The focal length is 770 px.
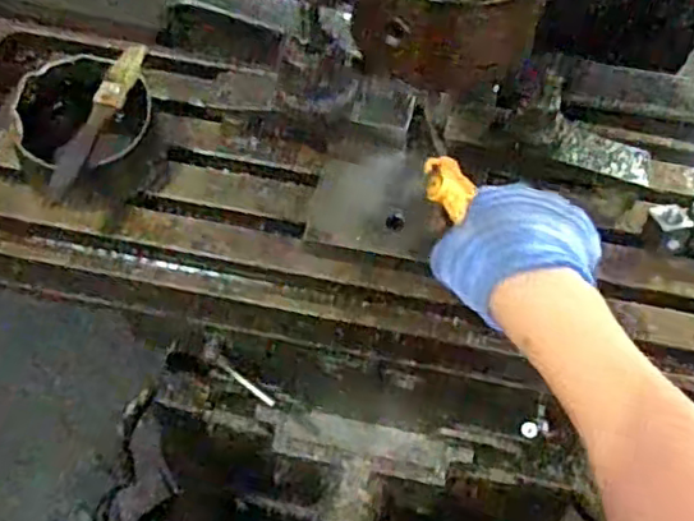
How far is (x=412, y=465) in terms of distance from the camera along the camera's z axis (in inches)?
26.58

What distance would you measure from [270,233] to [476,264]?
0.188 meters

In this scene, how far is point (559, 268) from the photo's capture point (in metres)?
0.425

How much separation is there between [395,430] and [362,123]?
0.269 m

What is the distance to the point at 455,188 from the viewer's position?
0.534m

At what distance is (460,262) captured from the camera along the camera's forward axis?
1.550 feet

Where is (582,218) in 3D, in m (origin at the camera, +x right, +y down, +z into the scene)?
(0.149, -0.026, 0.479)

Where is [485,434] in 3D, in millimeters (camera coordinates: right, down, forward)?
(120, 149, 670)

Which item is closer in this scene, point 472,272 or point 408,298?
point 472,272

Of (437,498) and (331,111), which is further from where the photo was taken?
(437,498)

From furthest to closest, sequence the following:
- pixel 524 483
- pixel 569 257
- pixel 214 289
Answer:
pixel 524 483 → pixel 214 289 → pixel 569 257

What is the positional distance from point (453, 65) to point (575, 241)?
0.645 feet

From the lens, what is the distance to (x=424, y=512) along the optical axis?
2.197 feet

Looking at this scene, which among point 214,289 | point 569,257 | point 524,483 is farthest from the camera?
point 524,483

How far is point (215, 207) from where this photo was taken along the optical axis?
618mm

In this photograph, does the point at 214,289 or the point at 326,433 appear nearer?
the point at 214,289

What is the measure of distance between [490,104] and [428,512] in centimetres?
34.7

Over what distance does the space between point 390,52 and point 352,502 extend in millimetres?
376

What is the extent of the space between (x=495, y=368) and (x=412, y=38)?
254 mm

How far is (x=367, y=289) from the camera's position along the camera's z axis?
22.24 inches

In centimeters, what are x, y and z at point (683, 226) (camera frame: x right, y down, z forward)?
(25.2, -2.5, 56.8)

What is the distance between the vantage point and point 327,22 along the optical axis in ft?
1.844

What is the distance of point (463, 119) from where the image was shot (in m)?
0.594
